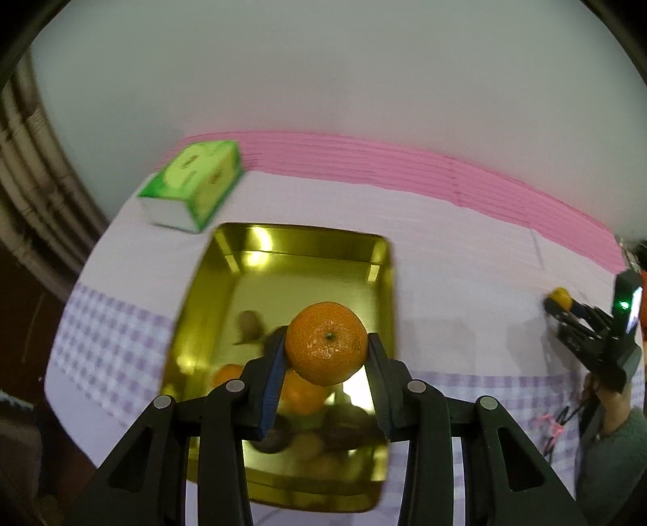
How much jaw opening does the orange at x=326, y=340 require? 35 mm.
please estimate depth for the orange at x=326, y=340 95 mm.
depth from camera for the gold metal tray 257 mm.
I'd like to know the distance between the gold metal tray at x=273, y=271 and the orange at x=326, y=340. 173 mm.
